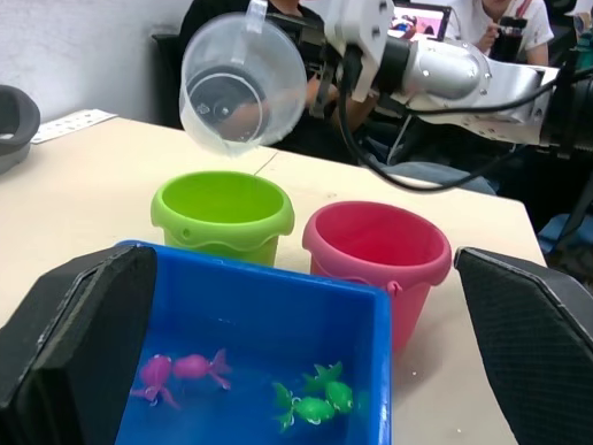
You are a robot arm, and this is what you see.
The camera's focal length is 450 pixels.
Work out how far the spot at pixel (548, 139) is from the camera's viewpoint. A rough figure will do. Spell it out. Thirty-seven centimetres
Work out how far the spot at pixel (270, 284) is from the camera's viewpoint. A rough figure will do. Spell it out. Thirty-two centimetres
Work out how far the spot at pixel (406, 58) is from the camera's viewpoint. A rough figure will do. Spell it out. Thirty-seven centimetres
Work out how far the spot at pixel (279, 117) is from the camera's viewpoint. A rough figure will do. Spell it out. Thirty-six centimetres
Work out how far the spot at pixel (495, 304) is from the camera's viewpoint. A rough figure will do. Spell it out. Nine centimetres
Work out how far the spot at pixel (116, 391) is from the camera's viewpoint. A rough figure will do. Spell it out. Seven centimetres
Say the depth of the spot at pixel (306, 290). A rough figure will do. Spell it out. Thirty-one centimetres
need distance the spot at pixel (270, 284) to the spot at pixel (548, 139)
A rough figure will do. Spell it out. Twenty-six centimetres
